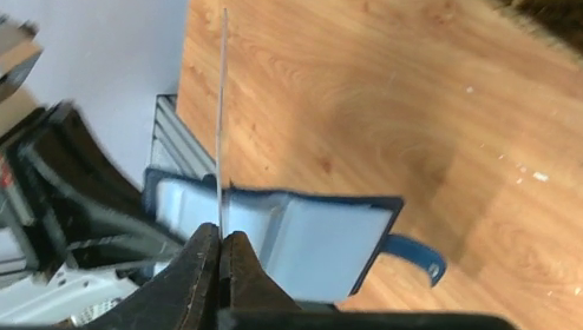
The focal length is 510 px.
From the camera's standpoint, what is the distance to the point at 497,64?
0.320 metres

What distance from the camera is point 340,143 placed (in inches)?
17.65

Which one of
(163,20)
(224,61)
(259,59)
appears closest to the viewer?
(259,59)

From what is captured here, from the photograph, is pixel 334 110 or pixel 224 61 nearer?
pixel 334 110

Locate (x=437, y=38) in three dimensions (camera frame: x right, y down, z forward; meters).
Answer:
(0.097, -0.085, 0.353)

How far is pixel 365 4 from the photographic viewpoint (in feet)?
1.332

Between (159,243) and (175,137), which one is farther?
(175,137)

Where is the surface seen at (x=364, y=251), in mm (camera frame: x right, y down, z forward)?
(43, 52, 310)

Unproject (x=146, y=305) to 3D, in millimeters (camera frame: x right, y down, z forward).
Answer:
(-26, 25, 87)

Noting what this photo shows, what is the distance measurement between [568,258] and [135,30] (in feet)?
2.043

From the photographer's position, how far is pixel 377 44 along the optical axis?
40.1 centimetres

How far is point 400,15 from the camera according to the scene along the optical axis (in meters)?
0.379

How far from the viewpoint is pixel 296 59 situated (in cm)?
48.8

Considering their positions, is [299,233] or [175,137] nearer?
[299,233]

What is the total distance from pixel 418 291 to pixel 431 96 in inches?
5.77

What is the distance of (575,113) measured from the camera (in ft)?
0.937

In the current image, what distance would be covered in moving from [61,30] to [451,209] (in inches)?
22.18

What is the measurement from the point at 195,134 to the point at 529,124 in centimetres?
47.8

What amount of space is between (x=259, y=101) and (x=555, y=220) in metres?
0.330

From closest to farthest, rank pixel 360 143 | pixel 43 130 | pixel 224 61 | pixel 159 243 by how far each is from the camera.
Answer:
pixel 43 130 < pixel 159 243 < pixel 360 143 < pixel 224 61

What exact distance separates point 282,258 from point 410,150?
0.138 m

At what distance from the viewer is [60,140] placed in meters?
0.292

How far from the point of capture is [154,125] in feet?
2.712
